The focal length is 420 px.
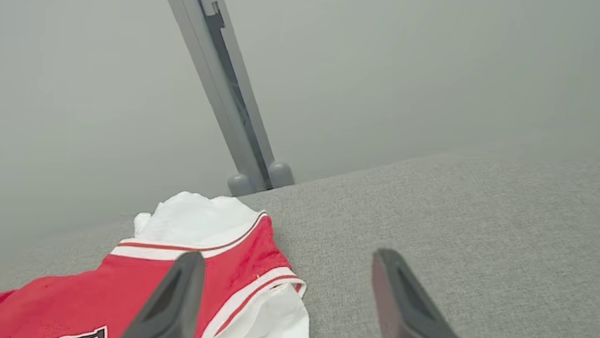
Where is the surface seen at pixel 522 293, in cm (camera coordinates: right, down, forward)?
(13.3, 7.5, 24.6)

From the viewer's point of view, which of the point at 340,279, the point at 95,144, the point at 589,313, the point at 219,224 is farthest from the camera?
the point at 95,144

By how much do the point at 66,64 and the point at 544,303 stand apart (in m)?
0.65

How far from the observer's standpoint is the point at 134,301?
296 mm

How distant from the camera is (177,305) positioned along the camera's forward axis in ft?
0.27

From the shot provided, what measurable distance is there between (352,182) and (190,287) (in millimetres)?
333

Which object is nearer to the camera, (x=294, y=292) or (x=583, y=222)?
(x=294, y=292)

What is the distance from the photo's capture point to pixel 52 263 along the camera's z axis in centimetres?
39.5

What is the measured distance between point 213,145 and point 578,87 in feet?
1.86

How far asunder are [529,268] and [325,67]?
0.45m

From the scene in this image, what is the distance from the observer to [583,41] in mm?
625

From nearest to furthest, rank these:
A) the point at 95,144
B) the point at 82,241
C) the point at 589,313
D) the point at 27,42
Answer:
1. the point at 589,313
2. the point at 82,241
3. the point at 27,42
4. the point at 95,144

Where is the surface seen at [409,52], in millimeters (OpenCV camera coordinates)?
(155, -164, 630)

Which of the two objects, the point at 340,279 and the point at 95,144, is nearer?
the point at 340,279

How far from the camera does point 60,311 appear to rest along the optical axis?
30.5 cm

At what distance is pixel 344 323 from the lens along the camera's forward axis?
25.0 cm

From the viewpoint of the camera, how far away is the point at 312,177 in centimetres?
74.0

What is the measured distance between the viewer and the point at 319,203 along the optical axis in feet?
1.26

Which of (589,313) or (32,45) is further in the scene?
(32,45)

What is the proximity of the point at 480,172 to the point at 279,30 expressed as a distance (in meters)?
0.36

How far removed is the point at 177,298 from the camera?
0.08 meters

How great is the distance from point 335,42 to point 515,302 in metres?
0.46

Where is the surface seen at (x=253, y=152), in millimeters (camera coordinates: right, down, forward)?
(-80, -28, 717)
